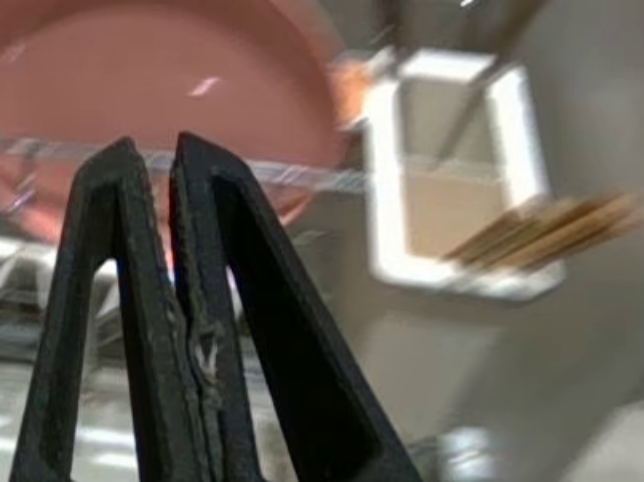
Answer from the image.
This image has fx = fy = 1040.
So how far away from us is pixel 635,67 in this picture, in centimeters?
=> About 51.8 cm
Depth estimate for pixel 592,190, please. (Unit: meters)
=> About 0.554 m
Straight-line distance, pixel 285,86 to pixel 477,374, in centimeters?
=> About 20.6 cm
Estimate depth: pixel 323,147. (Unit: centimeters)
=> About 55.3 cm
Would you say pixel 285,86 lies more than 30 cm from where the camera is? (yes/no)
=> Yes
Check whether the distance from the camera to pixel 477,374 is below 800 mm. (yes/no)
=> Yes
